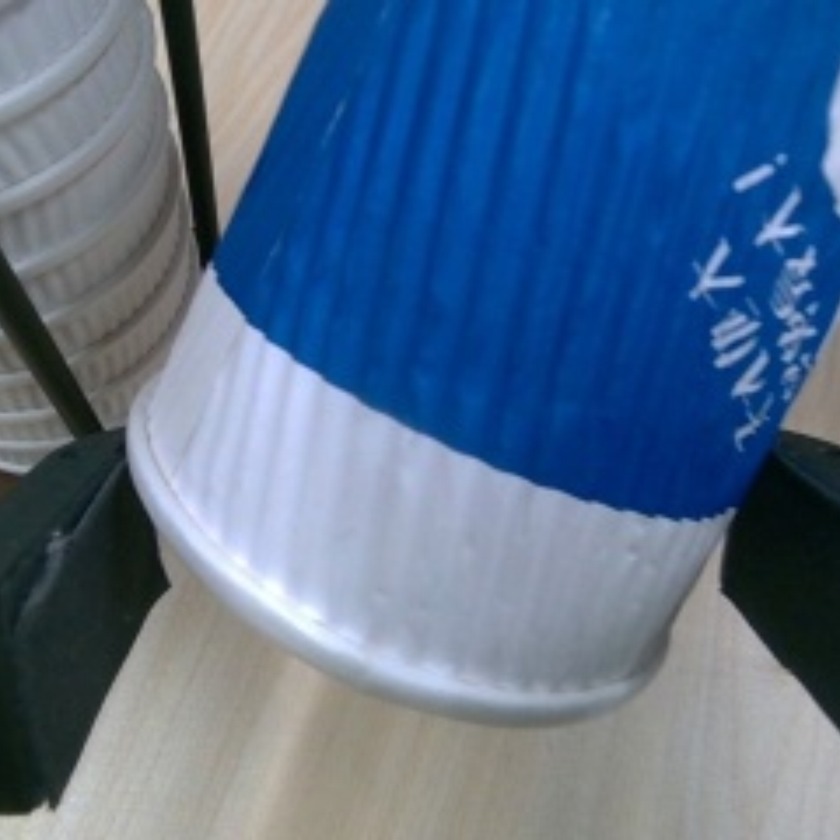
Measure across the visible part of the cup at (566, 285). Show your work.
Physical size ≈ 5.8 cm
Edge pixels: (273, 129), (789, 403)
Apparent size = √((789 - 273)² + (403 - 129)²) = 584 px
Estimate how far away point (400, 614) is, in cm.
7.6
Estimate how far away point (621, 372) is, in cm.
6.7
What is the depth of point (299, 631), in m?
0.077
